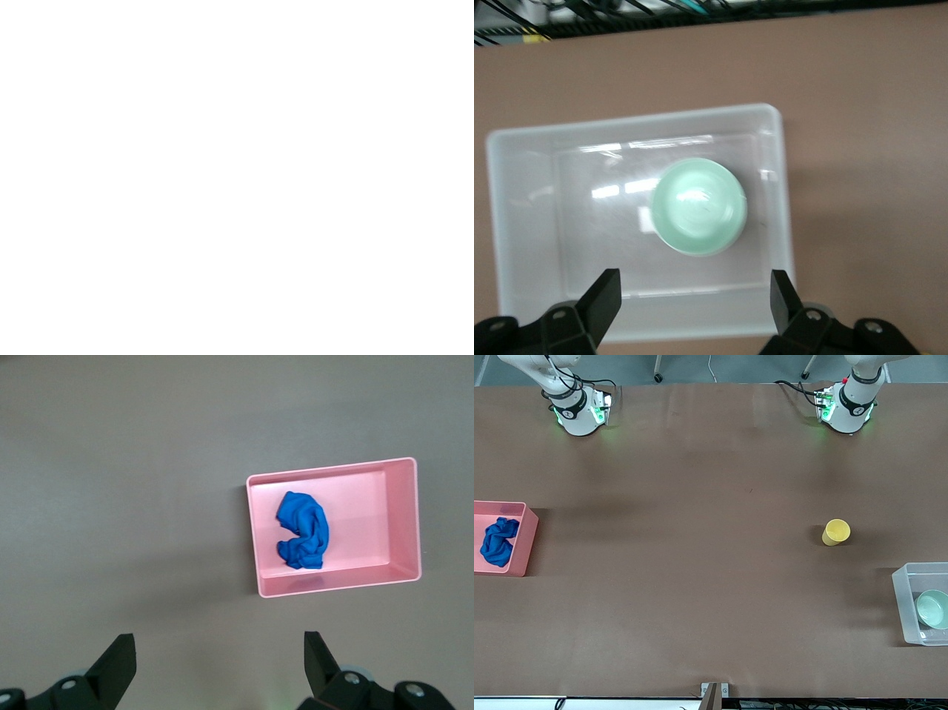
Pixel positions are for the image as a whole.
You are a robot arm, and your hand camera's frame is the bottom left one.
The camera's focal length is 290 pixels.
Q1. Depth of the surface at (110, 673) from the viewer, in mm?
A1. approx. 121 mm

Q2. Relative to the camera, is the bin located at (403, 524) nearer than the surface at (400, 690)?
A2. no

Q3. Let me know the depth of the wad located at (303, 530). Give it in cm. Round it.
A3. approx. 60 cm

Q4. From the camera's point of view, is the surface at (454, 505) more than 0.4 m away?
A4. yes

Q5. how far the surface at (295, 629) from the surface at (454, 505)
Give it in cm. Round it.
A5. approx. 45 cm

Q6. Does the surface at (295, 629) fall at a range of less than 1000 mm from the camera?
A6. yes

